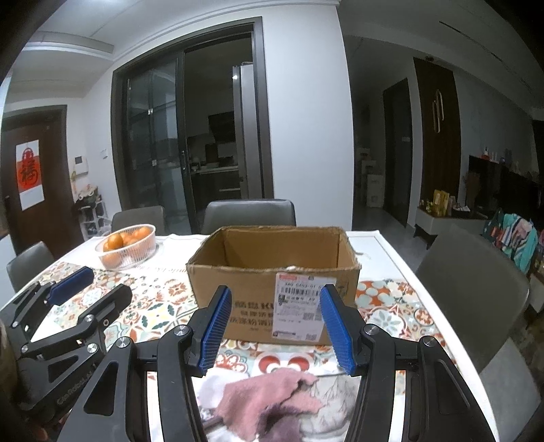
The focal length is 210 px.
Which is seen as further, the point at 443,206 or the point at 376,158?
the point at 376,158

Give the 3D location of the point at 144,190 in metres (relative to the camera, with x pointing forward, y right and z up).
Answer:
(1.744, -1.280, 0.430)

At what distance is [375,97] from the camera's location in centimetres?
278.5

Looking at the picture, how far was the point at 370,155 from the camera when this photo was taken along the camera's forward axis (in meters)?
3.382

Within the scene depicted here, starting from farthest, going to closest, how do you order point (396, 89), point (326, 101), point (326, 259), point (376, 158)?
point (376, 158), point (396, 89), point (326, 101), point (326, 259)

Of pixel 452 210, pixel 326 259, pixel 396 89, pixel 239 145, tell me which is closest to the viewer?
pixel 326 259

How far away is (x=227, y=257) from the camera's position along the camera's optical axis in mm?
420

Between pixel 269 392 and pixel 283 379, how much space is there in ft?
0.081

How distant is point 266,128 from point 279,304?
1.364 meters

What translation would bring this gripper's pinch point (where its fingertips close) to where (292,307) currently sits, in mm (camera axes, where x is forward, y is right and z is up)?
(138, 22, -61)

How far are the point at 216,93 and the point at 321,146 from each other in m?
2.849

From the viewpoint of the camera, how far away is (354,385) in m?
0.196

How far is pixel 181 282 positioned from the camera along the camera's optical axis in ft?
1.603

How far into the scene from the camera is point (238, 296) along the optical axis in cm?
27.2

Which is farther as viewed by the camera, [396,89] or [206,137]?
[206,137]

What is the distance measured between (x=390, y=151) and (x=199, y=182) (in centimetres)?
330.1

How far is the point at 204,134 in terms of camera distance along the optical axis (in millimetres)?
3417

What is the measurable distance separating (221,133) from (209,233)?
320.4 cm

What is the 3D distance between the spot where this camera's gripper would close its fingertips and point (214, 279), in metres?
0.162

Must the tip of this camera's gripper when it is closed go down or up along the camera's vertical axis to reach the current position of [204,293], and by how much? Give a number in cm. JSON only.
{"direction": "down", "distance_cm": 4.9}

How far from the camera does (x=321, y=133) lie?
1307 mm

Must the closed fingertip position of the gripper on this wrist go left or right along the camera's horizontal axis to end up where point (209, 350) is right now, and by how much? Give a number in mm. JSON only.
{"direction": "left", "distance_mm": 29}

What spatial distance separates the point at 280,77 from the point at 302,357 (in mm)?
1566

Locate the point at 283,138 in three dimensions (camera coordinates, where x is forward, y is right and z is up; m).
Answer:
(1.353, 0.058, 0.663)

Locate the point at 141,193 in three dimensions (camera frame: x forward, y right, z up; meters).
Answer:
(1.757, -1.323, 0.404)

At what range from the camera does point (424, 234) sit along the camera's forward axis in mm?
2058

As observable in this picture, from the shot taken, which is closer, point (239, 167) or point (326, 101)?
point (326, 101)
